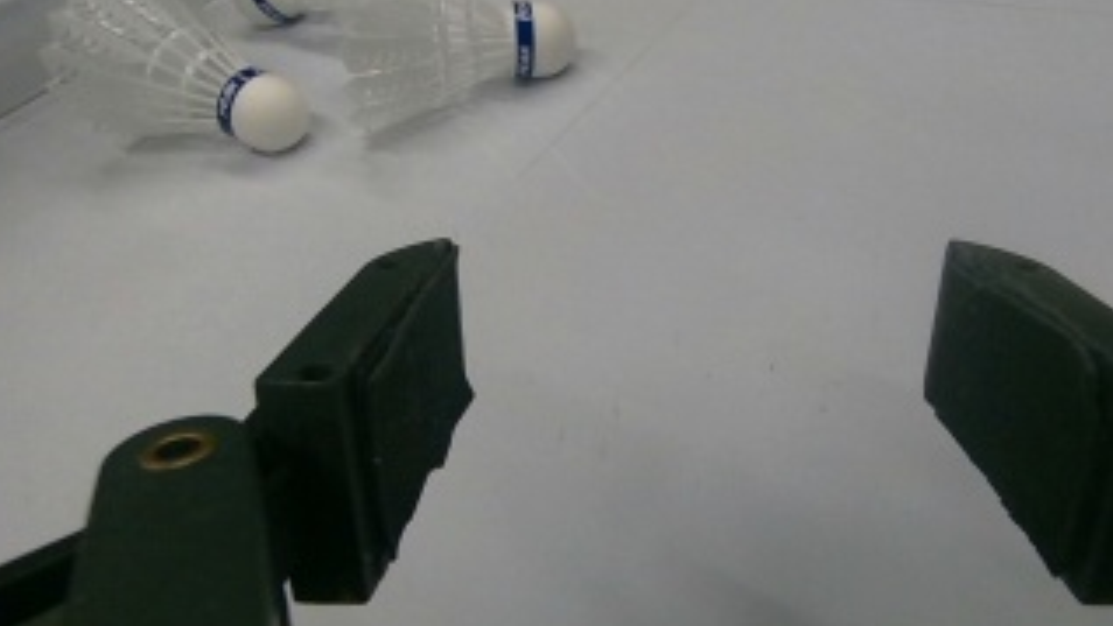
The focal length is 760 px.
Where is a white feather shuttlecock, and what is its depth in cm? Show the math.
Pixel: (432, 40)
Endpoints: (340, 48), (552, 5)
Apparent span = √((552 - 340)² + (48 - 5)²) = 216 px
Real span ≈ 7.2 cm
Distance = focal length · real span / apparent span = 760 · 7.2 / 216 = 25.3 cm
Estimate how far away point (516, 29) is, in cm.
25.5
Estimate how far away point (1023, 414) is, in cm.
7.9
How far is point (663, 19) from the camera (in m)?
0.292
